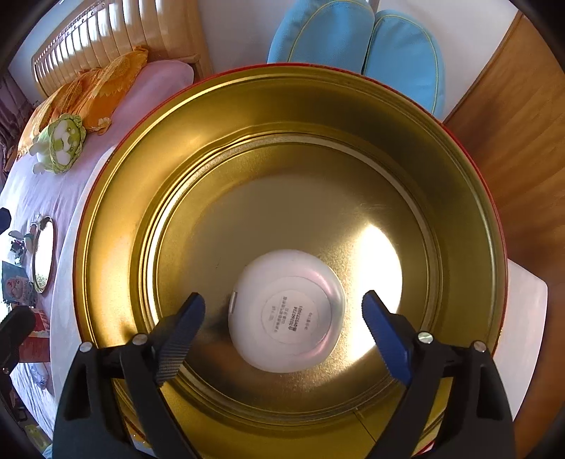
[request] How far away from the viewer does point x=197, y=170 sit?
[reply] 17.4 centimeters
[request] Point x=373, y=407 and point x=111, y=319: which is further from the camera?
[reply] Point x=373, y=407
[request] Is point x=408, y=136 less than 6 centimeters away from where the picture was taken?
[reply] Nope
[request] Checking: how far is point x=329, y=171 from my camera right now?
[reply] 18.7 centimeters
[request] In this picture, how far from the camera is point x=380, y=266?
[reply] 16.7 centimeters
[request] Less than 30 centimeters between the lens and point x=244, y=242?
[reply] Yep
